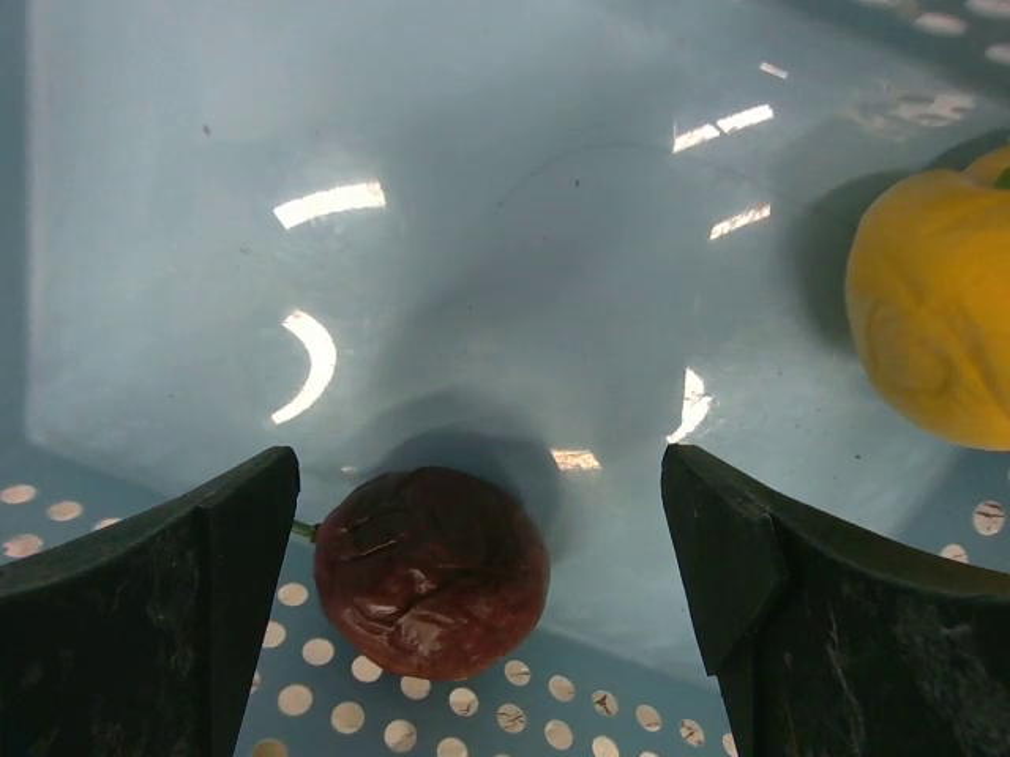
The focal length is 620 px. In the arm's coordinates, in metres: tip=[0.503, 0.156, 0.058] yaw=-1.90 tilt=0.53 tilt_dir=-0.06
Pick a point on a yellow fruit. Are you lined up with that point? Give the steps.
Yellow fruit: pixel (927, 283)
Going straight down, the gripper lands at: (501, 401)
Error right in the image ≈ 0.087 m
Error up in the image ≈ 0.046 m
Image right, in the arm's axes = (cos(yaw), sin(yaw)) = (cos(-1.90), sin(-1.90)) = (-0.323, -0.946)
Image up, in the arm's axes = (-sin(yaw), cos(yaw)) = (0.946, -0.323)
Move = error right · image right + error up · image up = 0.087 · (-0.323, -0.946) + 0.046 · (0.946, -0.323) = (0.015, -0.097) m
Goal = tip + move = (0.503, 0.156) + (0.015, -0.097) = (0.518, 0.059) m
Distance to move = √(0.015² + (-0.097)²) = 0.098 m
Lined up (within 0.02 m)? 0.098 ≥ 0.02, so no
